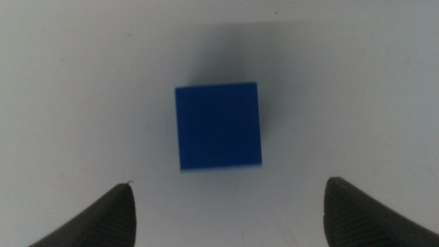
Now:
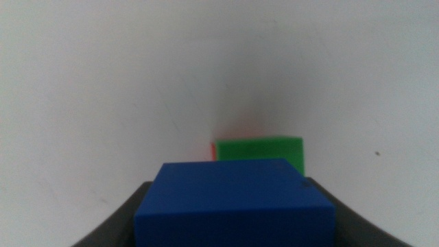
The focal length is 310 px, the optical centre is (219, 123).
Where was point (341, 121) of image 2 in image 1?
out of view
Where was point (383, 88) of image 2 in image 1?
out of view
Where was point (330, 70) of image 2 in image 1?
out of view
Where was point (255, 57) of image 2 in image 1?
out of view
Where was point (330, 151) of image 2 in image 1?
out of view
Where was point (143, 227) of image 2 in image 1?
on the gripper
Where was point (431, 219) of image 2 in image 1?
out of view
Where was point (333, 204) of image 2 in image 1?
on the gripper
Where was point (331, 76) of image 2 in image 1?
out of view
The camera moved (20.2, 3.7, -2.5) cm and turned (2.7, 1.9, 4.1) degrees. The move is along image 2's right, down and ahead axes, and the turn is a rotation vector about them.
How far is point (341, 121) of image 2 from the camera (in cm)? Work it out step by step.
In image 1: out of view, so can't triangulate
Depth by eye ≈ 28.5 cm
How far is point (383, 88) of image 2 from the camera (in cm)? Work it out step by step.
In image 1: out of view, so can't triangulate
Depth by eye ≈ 28.9 cm
